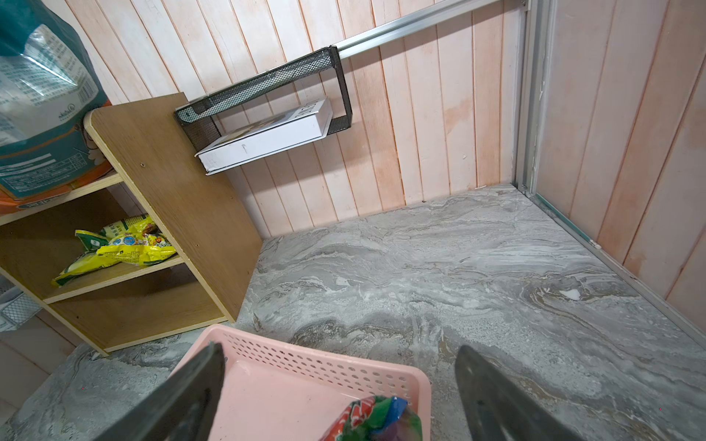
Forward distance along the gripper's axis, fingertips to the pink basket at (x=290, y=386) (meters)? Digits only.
0.157

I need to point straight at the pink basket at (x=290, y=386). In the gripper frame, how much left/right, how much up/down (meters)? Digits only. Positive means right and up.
-0.072, -0.280

